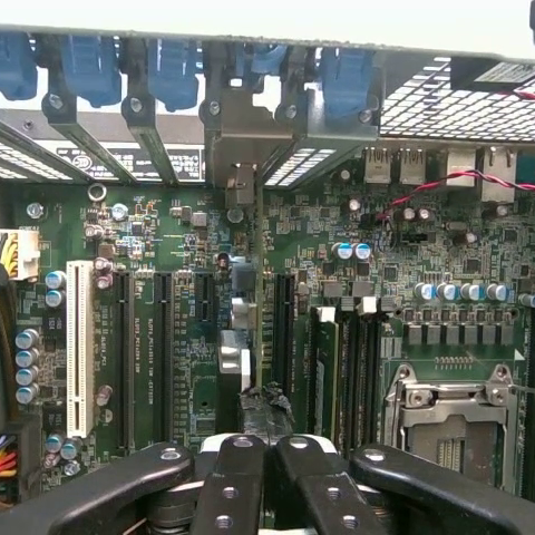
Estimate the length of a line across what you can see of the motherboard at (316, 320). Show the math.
Physical size ≈ 27.3 cm
Edge pixels: (18, 318), (530, 323)
Apparent size = √((530 - 18)² + (323 - 318)²) = 512 px
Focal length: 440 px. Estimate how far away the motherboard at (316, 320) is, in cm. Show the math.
Distance from the camera = focal length × physical size / apparent size = 440 × 27.3 / 512 = 23.5 cm
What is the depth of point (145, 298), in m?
0.224
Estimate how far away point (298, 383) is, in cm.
23.1
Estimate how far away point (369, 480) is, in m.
0.096
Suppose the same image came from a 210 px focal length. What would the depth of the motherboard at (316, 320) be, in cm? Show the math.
Distance from the camera = focal length × physical size / apparent size = 210 × 27.3 / 512 = 11.2 cm
